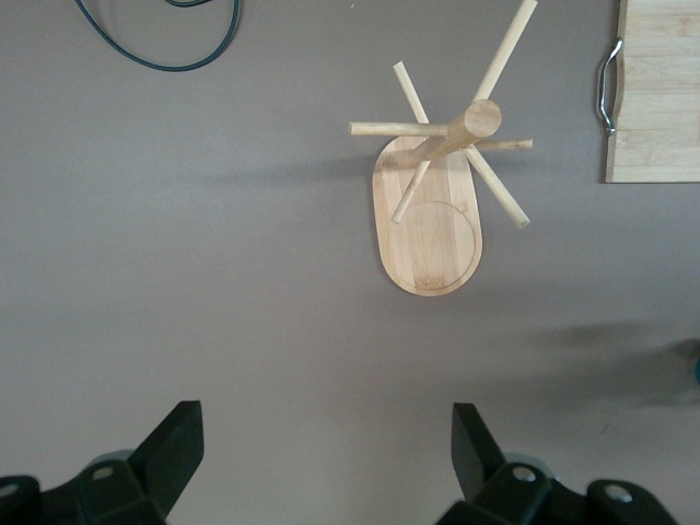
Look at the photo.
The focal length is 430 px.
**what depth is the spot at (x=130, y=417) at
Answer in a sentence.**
In camera coordinates, the spot at (x=130, y=417) has a depth of 61.9 centimeters.

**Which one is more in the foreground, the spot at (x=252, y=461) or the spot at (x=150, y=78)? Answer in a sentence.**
Of the spot at (x=252, y=461) and the spot at (x=150, y=78), nearest the camera position is the spot at (x=150, y=78).

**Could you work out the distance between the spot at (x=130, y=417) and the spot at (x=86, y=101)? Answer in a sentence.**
The distance from the spot at (x=130, y=417) to the spot at (x=86, y=101) is 44.4 centimeters.

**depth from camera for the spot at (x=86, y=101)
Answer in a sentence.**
Looking through the camera, the spot at (x=86, y=101) is about 55.0 centimeters away.

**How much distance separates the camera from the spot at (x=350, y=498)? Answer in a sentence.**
Seen from the camera, the spot at (x=350, y=498) lies at a depth of 64.2 centimeters.

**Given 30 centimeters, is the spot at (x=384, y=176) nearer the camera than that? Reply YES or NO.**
NO

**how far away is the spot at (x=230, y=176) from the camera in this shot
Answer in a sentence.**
The spot at (x=230, y=176) lies at roughly 56.6 centimeters from the camera.

